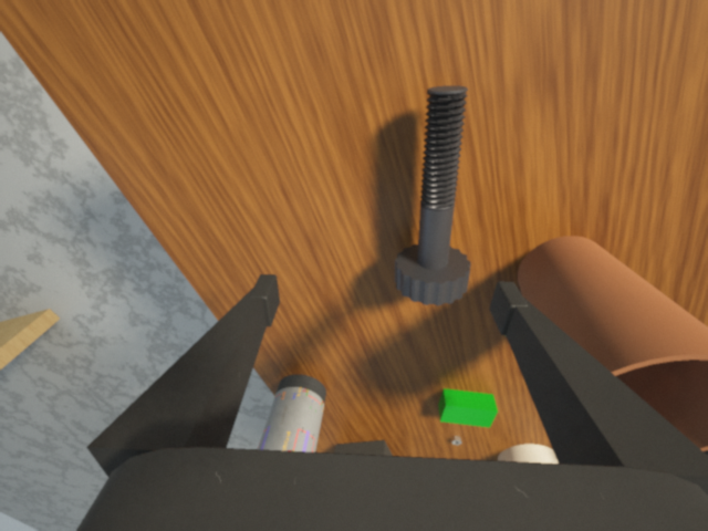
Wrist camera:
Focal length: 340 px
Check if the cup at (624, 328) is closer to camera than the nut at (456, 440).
Yes

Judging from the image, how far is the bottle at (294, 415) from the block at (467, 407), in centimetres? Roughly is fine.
16 centimetres

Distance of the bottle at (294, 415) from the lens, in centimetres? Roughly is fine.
30 centimetres

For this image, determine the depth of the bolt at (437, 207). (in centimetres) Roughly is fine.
19 centimetres

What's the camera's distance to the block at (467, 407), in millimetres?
313 millimetres

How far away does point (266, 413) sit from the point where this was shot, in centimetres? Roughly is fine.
178 centimetres

